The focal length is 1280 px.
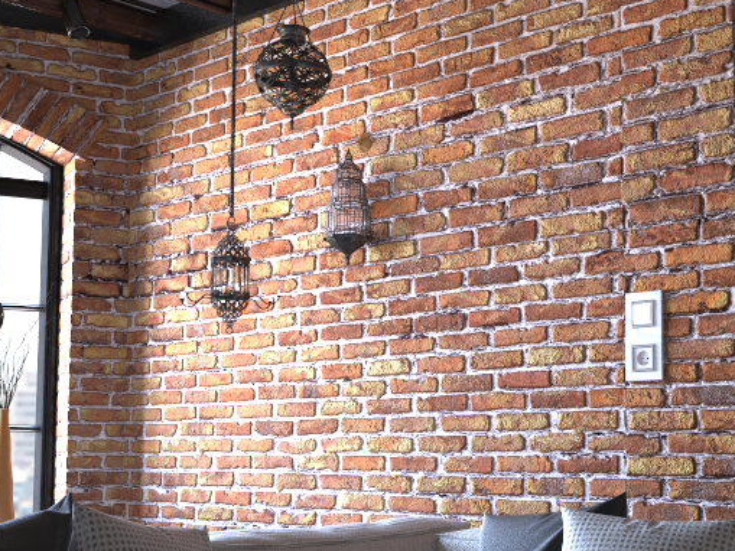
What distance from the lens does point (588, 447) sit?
3.75 m

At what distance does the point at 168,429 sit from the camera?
17.3 feet

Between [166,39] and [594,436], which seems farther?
[166,39]

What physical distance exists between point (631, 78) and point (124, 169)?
262cm

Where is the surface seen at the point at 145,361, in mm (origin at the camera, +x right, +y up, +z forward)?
(-930, -363, 5444)

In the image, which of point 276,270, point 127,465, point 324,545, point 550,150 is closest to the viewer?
point 324,545

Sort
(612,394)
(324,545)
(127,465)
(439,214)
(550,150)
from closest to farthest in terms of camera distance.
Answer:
1. (324,545)
2. (612,394)
3. (550,150)
4. (439,214)
5. (127,465)

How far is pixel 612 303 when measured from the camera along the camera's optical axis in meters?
3.73

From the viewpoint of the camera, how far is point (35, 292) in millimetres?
42225

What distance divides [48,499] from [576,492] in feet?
8.78

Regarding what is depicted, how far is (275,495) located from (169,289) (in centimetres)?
108

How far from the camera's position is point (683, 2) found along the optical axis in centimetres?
366

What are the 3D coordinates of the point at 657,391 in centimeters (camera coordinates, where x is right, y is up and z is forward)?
(83, -33, 359)

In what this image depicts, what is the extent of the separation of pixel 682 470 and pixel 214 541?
1.30m

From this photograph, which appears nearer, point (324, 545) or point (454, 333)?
point (324, 545)

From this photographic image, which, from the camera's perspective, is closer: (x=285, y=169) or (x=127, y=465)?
(x=285, y=169)

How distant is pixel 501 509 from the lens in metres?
3.96

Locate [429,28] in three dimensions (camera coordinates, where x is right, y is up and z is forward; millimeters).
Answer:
(214, 845, 4407)

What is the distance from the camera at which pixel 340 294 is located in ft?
15.1

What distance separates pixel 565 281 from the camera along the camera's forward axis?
153 inches

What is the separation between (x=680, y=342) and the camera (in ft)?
11.7

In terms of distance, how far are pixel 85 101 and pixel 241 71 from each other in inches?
33.2

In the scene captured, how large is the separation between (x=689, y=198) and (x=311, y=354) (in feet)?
5.40
